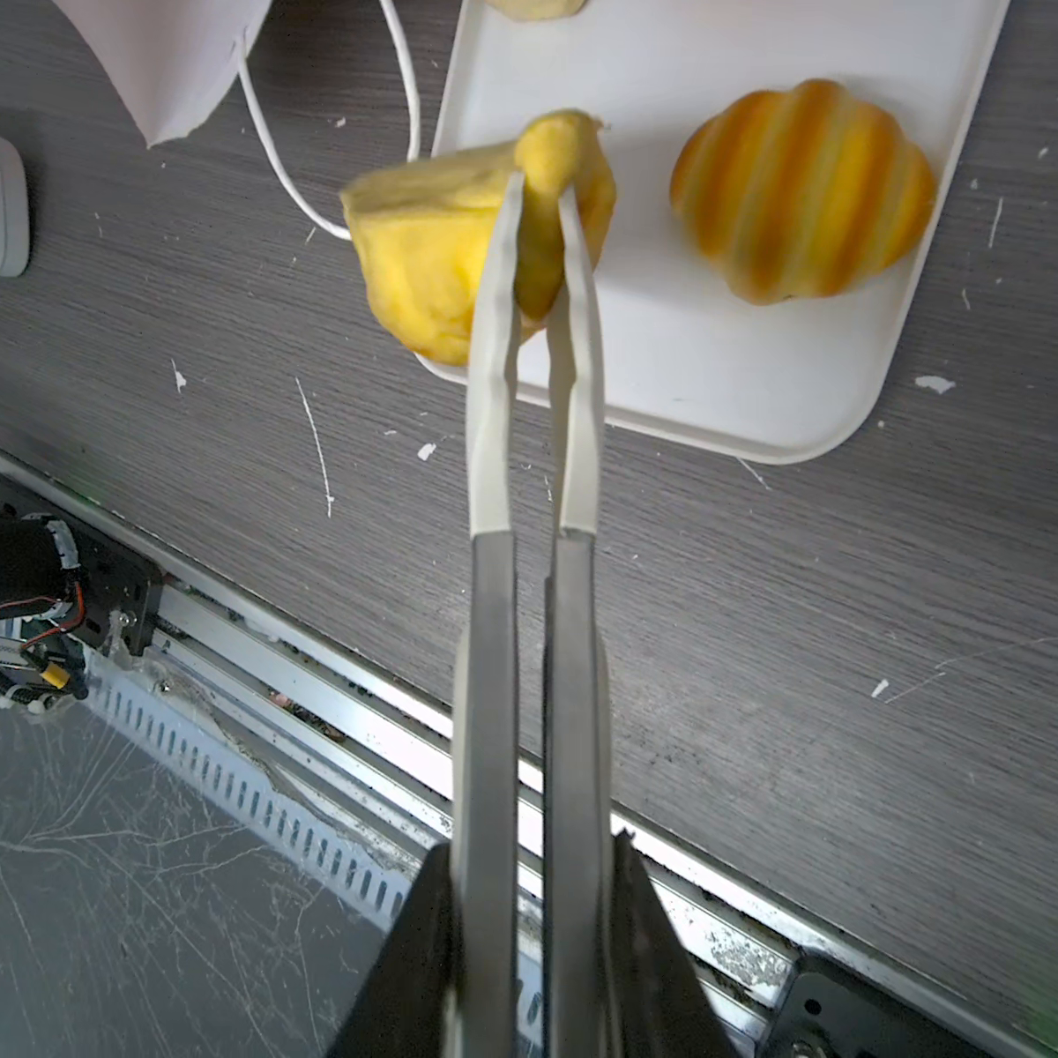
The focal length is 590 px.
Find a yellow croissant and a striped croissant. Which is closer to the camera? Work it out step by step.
Yellow croissant: pixel (413, 233), depth ≈ 13.2 cm
Striped croissant: pixel (800, 189), depth ≈ 19.8 cm
Compare the depths: 13.2 < 19.8
Closer: yellow croissant
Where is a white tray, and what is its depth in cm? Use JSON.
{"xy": [741, 380], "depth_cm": 25.3}
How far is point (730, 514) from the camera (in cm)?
25.9
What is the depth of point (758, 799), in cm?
26.0
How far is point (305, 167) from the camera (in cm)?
33.7
